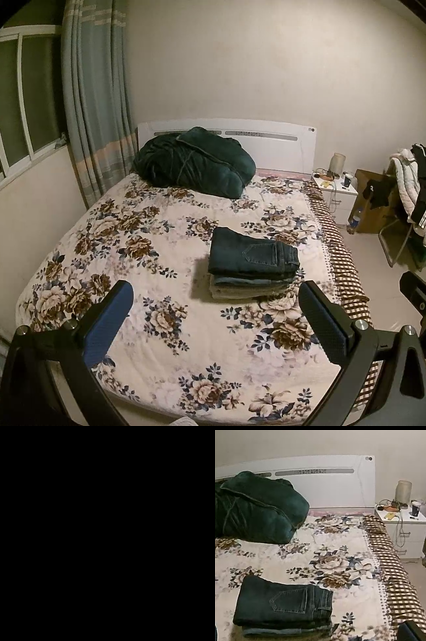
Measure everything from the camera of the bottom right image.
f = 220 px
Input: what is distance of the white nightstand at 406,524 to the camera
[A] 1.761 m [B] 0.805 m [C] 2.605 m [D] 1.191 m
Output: [A] 1.761 m
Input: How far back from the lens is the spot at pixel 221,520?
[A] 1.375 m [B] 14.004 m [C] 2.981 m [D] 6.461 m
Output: [A] 1.375 m
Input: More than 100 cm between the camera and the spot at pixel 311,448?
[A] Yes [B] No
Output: [A] Yes
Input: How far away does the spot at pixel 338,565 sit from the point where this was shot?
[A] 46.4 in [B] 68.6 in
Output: [A] 46.4 in
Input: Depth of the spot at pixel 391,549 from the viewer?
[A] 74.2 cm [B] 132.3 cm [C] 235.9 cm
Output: [B] 132.3 cm
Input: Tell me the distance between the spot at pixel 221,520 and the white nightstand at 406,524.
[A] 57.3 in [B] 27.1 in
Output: [A] 57.3 in
